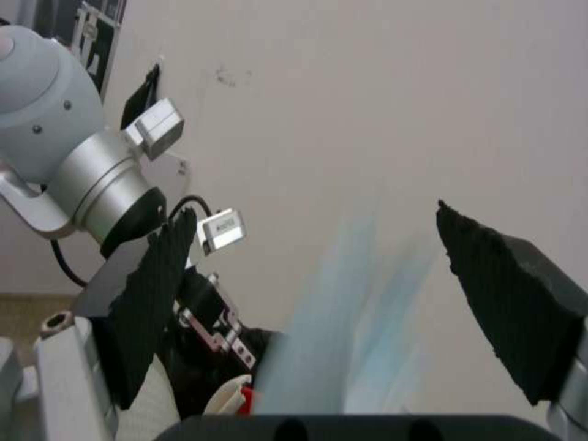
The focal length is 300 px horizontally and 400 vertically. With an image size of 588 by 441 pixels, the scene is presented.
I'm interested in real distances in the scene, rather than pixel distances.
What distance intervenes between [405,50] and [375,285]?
13.98 inches

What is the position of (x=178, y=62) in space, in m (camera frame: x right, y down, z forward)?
(-0.475, -0.493, 1.224)

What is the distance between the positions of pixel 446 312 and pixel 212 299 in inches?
15.93

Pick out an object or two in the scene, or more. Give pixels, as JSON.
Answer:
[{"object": "mask", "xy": [343, 331]}]

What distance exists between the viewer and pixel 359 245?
0.60 m

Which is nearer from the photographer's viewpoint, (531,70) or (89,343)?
(89,343)

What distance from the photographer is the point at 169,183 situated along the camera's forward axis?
1.03 metres

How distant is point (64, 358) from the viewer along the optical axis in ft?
0.20

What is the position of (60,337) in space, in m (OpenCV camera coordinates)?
(-0.052, 0.019, 0.066)

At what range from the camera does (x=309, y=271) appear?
67.5cm

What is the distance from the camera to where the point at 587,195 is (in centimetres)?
40.3

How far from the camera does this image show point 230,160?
2.996 feet

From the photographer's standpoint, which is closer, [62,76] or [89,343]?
[89,343]

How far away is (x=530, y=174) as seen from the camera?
1.455ft

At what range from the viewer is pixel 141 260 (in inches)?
3.35

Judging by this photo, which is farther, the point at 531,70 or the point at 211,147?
the point at 211,147

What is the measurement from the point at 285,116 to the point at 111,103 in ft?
4.62
